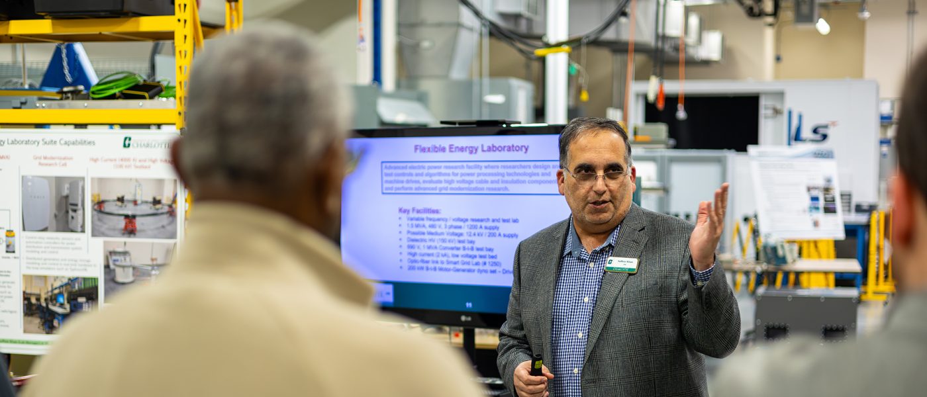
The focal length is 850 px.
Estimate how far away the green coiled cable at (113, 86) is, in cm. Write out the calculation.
Edges: (90, 97), (139, 74)
Physical span ≈ 17.1 cm
Apparent span = √((139 − 90)² + (97 − 74)²) = 54 px
Depth = focal length × physical span / apparent span = 850 × 17.1 / 54 = 269.2 cm
